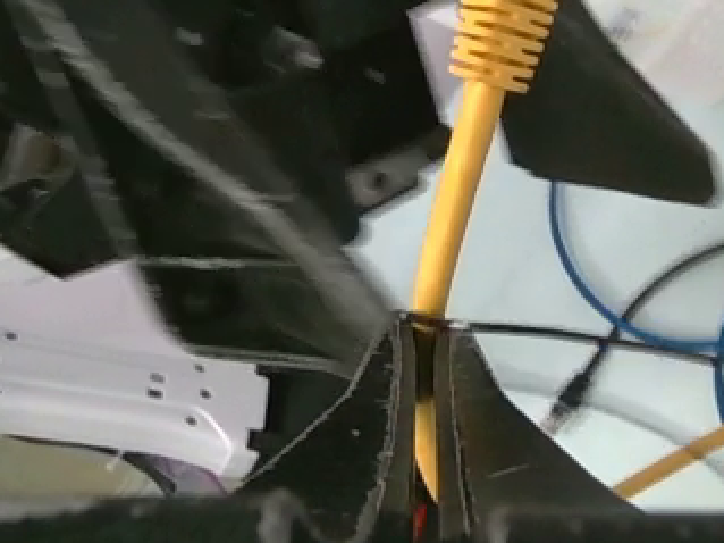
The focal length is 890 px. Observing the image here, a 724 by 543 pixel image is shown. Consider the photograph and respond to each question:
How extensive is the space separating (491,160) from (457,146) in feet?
2.011

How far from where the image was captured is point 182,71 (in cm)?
18.1

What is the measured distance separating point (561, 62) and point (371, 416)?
0.132 m

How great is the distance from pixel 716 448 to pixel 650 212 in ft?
0.553

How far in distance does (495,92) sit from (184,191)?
96mm

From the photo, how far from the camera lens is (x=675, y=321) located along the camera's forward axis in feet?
1.739

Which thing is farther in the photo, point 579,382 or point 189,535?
point 579,382

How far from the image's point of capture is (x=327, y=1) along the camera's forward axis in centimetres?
22.5

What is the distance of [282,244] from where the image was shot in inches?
6.65

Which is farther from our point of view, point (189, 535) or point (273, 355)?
point (273, 355)

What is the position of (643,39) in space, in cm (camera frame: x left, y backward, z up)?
(-20.8, -63.5, 17.1)

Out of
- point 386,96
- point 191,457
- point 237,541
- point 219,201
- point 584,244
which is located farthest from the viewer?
point 584,244

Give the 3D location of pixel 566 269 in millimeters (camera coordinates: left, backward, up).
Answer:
(-143, -610, 2)

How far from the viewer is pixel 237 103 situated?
21.5cm

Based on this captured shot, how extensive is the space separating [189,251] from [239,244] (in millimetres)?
20

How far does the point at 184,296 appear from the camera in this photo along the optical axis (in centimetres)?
20.9

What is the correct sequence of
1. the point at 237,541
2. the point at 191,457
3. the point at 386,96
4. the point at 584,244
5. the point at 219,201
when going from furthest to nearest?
1. the point at 584,244
2. the point at 191,457
3. the point at 386,96
4. the point at 219,201
5. the point at 237,541

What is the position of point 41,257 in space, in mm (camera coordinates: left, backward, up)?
(122, -350, 6)

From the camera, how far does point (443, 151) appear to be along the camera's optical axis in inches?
10.05

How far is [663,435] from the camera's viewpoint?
50.7cm

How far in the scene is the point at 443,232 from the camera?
132 mm

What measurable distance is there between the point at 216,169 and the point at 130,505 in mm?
141

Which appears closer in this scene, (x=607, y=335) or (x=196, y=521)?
(x=196, y=521)
